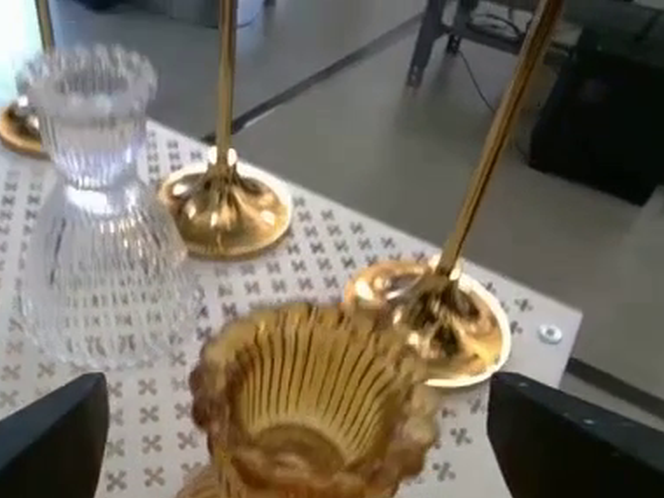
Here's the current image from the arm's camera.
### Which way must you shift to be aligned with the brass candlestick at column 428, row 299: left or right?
right

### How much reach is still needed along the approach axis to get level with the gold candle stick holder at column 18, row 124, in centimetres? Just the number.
21.3

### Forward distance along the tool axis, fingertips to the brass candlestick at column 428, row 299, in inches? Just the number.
4.0

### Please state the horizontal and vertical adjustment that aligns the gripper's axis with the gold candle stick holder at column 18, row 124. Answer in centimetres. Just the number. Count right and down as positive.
-13.6, -3.9

